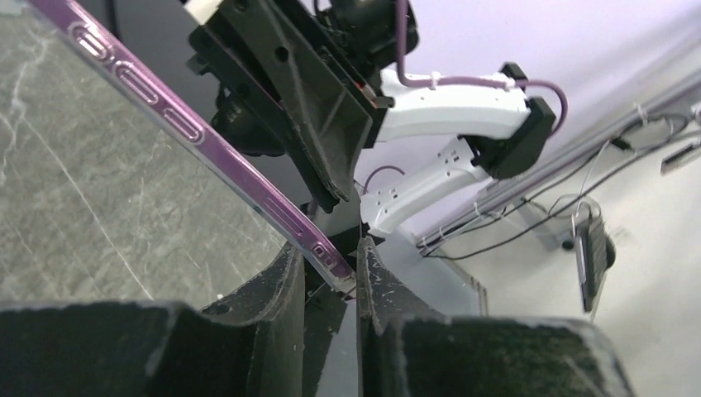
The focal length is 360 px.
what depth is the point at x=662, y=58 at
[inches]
26.6 inches
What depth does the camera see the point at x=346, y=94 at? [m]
0.211 metres
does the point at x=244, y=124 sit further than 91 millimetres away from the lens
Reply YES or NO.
YES
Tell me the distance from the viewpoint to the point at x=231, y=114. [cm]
20.9 centimetres
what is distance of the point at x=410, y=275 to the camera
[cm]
84.0 centimetres
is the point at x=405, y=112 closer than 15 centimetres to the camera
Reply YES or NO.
NO
